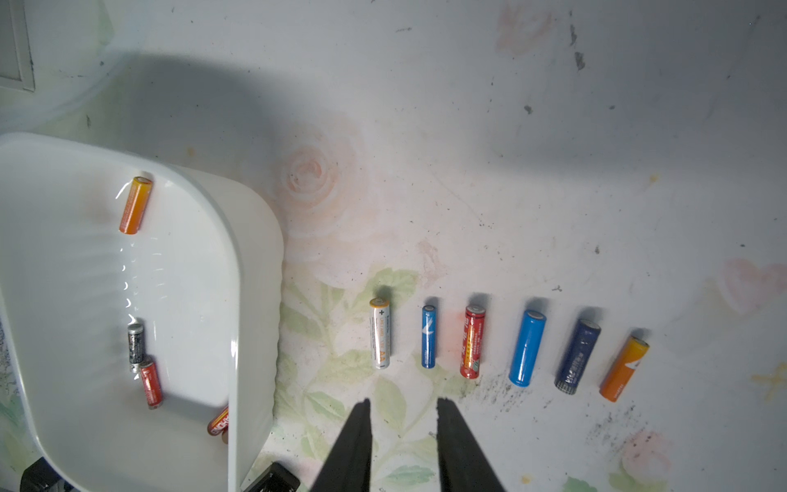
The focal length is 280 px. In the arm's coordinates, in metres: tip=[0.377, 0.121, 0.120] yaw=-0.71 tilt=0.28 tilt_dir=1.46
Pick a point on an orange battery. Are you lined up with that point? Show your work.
Orange battery: at (635, 347)
Where the gripper would land: (421, 291)
Error right in the image ~ 0.139 m
Error up in the image ~ -0.025 m
Image right, in the arm's axes = (cos(yaw), sin(yaw)) = (cos(-0.71), sin(-0.71)) = (0.758, -0.652)
Image up, in the arm's axes = (-sin(yaw), cos(yaw)) = (0.652, 0.758)
Move = error right * image right + error up * image up = 0.139 * (0.758, -0.652) + (-0.025) * (0.652, 0.758) = (0.089, -0.110) m
Goal = tip + move = (0.377, 0.121) + (0.089, -0.110) = (0.466, 0.011) m
Distance to move = sqrt(0.089**2 + (-0.110)**2) = 0.141 m
Lined up (within 0.02 m)? 0.141 >= 0.02, so no
